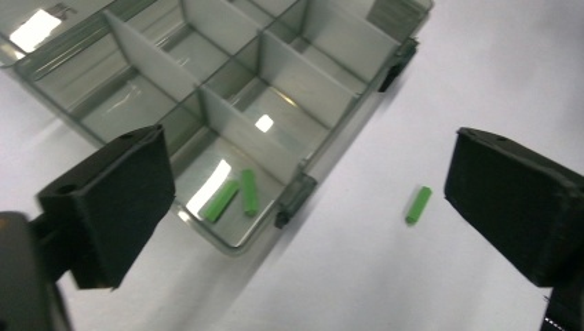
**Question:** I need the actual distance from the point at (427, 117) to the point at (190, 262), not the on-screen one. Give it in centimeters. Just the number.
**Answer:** 17.9

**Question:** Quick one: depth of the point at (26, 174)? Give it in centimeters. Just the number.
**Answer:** 15.4

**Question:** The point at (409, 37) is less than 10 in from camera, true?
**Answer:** Yes

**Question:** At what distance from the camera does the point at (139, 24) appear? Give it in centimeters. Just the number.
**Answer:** 19.4

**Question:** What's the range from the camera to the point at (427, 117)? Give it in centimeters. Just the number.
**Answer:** 21.0

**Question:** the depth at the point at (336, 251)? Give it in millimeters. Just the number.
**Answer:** 167

